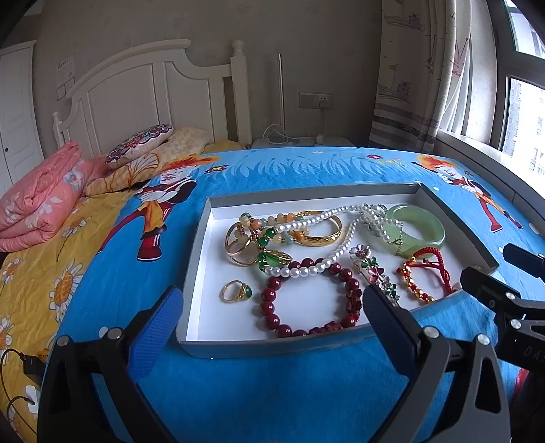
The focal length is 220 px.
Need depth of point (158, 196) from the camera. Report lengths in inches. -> approximately 12.6 inches
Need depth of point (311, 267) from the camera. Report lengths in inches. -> approximately 6.5 inches
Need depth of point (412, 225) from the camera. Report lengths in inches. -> approximately 8.9 inches
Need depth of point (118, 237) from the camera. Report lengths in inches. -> approximately 9.5 inches
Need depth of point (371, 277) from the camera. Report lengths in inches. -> approximately 6.6 inches
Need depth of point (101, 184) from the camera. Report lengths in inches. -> approximately 29.5 inches
